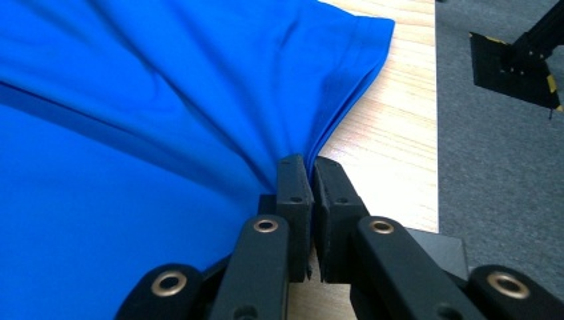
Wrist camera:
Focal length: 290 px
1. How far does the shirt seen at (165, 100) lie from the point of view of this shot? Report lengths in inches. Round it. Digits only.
5
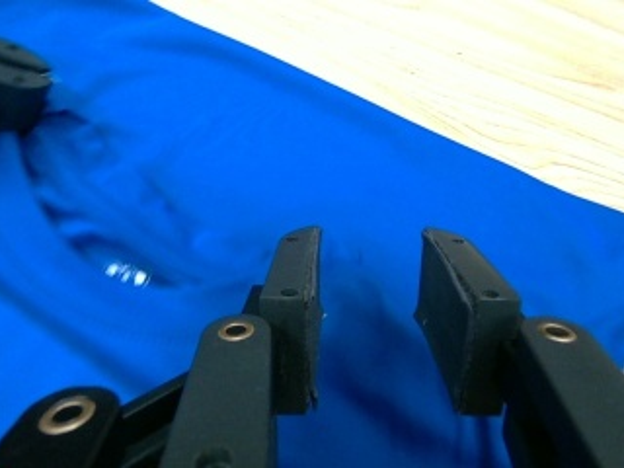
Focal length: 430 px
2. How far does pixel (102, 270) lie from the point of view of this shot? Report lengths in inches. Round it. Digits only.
6
